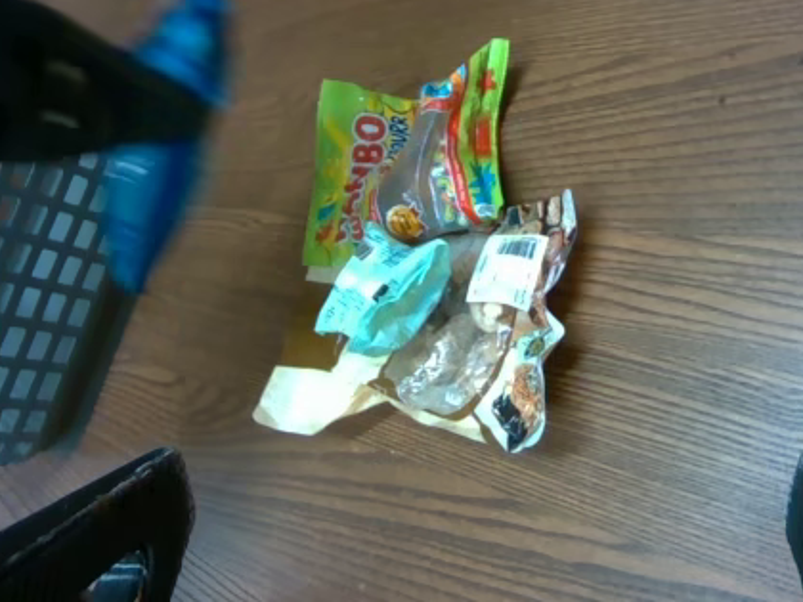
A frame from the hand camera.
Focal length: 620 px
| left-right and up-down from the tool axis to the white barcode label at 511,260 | 0.013 m to the right and 0.082 m down |
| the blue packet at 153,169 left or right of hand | left |
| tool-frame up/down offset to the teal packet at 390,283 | 0.083 m down |
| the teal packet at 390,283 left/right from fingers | 0.053 m to the left |
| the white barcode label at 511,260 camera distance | 0.362 m |
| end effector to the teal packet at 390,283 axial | 0.227 m |
